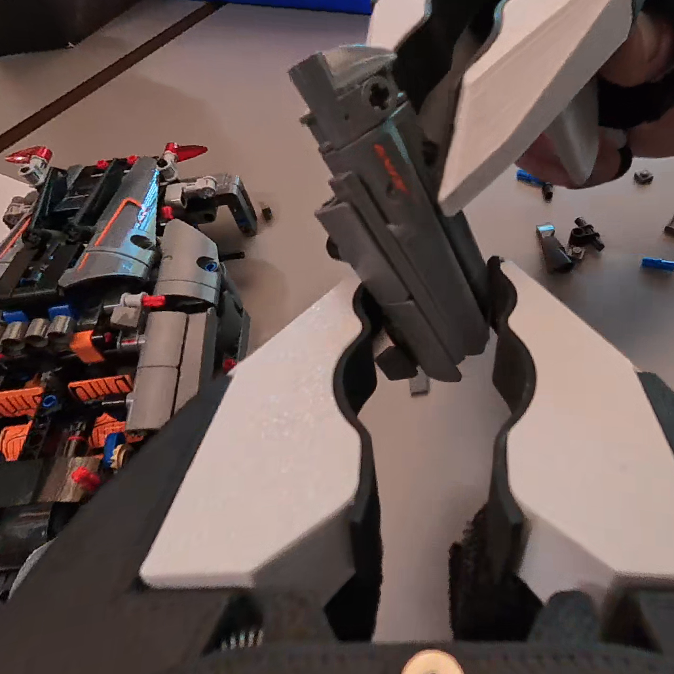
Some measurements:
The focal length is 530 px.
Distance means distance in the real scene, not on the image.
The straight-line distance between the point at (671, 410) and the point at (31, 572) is 9.1 centimetres.
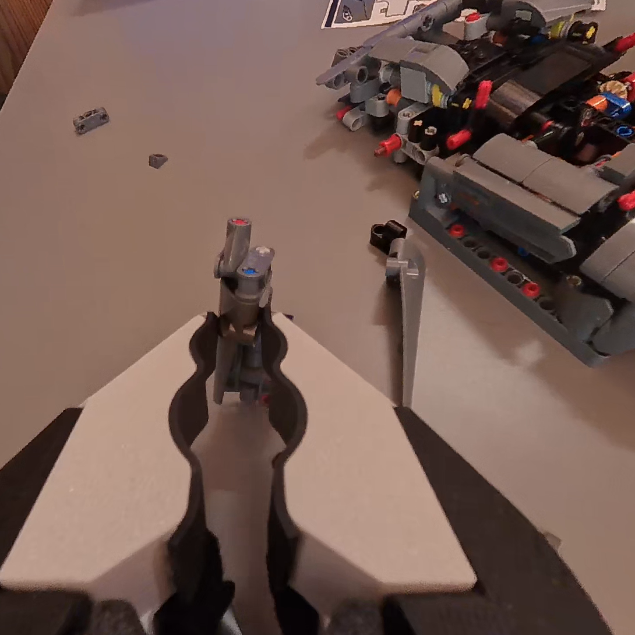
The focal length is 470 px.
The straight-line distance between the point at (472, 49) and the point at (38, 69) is 31.6 centimetres.
